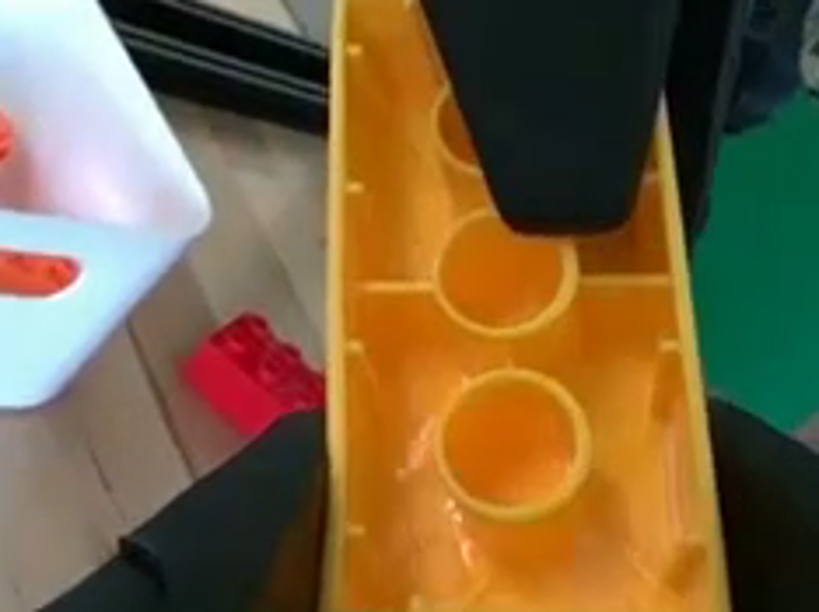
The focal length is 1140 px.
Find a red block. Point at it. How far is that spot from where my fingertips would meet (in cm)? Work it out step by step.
Where the fingertips would meet: at (519, 467), depth ≈ 11.0 cm
Red block: at (246, 368), depth ≈ 40.1 cm
Forward = object depth - fingertip depth = 40.1 - 11.0 = 29.1 cm
Right of the fingertips ≈ -6.9 cm
Down from the fingertips ≈ 1.6 cm
Distance = √(forward² + right² + down²) = √(29.1² + (-6.9)² + 1.6²) = 29.9 cm
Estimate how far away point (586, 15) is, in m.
0.096
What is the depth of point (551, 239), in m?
0.109
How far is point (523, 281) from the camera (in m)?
0.111
